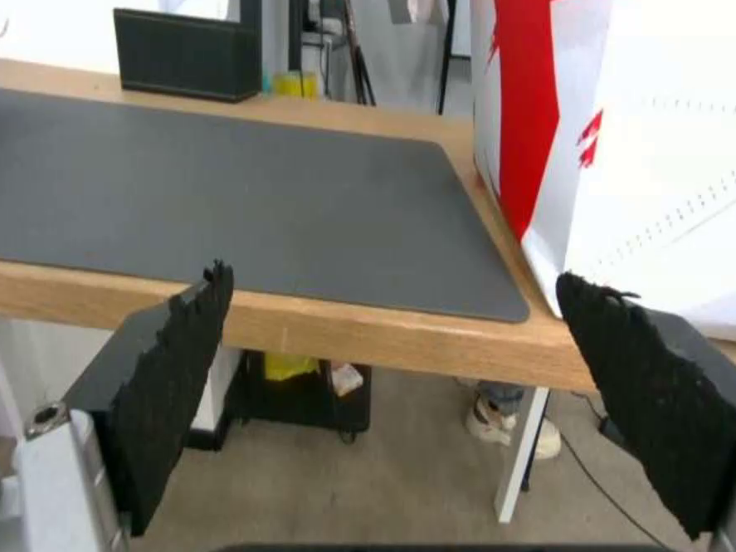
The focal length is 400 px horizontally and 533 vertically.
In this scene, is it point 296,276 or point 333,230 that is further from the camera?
point 333,230

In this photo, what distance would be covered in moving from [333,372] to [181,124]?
922 mm

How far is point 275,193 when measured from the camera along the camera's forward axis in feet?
1.145

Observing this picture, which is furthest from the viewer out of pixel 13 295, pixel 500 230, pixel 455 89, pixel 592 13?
pixel 455 89

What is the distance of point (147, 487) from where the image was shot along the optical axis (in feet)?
0.258

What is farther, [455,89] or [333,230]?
[455,89]

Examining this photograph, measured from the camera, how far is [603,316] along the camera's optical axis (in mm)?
110

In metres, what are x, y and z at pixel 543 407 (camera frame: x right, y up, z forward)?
(0.424, -0.237, 0.972)

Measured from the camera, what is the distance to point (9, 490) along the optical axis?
0.219 feet

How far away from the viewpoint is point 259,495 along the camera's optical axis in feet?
3.557

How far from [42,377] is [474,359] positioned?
125.7 centimetres

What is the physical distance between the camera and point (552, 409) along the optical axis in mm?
1425

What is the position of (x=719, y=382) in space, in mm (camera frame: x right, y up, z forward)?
(72, -16, 82)

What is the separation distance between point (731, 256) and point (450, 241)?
15.7 centimetres

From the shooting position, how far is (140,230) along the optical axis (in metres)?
0.277

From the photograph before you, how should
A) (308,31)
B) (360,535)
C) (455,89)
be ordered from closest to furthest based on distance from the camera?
(360,535), (308,31), (455,89)

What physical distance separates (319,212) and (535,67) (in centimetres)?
17.3

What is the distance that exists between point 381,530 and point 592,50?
1.032 m

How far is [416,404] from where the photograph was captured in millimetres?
1412

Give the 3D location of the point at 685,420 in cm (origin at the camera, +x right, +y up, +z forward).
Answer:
(6.8, -2.3, 8.6)

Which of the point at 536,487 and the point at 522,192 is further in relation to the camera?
the point at 536,487

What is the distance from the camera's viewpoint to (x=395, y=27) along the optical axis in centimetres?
275.5

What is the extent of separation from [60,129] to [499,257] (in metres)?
0.480
